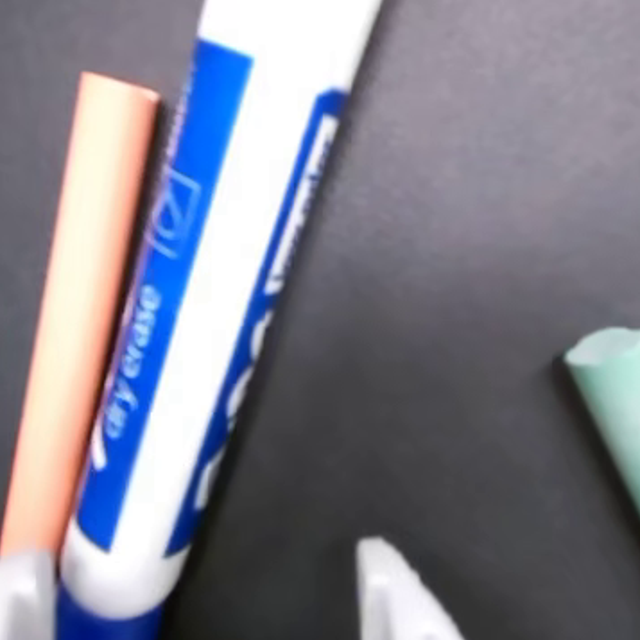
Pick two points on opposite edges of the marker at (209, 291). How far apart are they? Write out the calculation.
Actual span ~ 1.6 cm
Opposite edges: (137, 273), (272, 308)
Span in pixels = sqrt((272 - 137)**2 + (308 - 273)**2) = 139 px
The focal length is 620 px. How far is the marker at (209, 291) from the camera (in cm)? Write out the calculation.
Depth = focal length * actual span / span in pixels = 620 * 1.6 / 139 = 7.1 cm
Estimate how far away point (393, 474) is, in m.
0.09
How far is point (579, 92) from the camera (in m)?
0.07
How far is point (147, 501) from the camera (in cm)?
7.7
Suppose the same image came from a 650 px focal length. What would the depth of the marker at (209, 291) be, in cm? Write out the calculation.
Depth = focal length * actual span / span in pixels = 650 * 1.6 / 139 = 7.5 cm
